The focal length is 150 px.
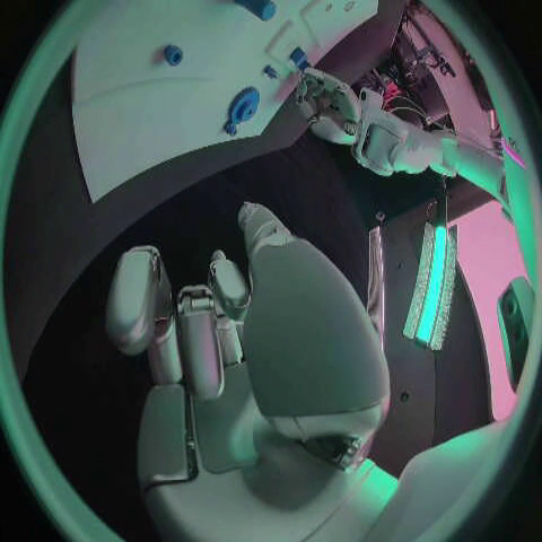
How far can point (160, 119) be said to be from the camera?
11.6 cm

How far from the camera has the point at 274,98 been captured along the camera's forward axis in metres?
0.248

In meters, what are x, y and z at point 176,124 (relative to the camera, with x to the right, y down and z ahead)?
(-0.115, -0.150, 0.142)

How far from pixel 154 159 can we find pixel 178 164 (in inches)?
2.91

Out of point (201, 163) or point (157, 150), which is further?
point (201, 163)

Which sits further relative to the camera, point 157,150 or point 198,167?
point 198,167

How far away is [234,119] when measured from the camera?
20.5 centimetres

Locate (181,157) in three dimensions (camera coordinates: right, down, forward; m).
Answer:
(-0.147, -0.157, 0.213)

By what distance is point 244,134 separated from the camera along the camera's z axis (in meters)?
0.303

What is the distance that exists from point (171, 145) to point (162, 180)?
72 millimetres

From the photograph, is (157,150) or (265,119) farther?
(265,119)

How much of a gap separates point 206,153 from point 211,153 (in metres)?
0.022

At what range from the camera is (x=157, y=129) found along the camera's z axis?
0.404 feet

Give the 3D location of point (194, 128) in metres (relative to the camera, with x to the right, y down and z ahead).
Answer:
(-0.105, -0.167, 0.173)

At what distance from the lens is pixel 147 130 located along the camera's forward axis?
4.40 inches

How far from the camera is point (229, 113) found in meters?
0.197

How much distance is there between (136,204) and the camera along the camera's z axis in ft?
0.640

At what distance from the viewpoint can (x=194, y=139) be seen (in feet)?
0.637

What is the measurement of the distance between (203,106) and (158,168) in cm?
10.5

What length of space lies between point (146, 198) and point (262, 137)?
1.153 ft
